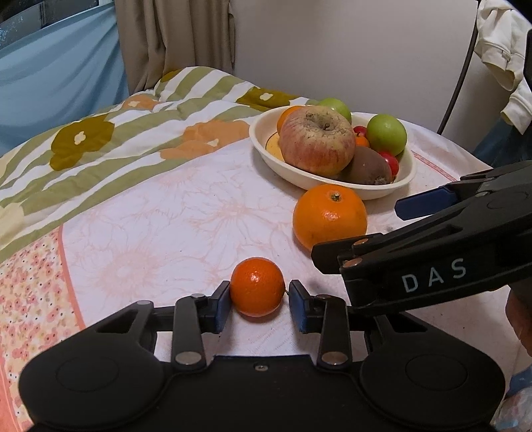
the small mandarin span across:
32 mm
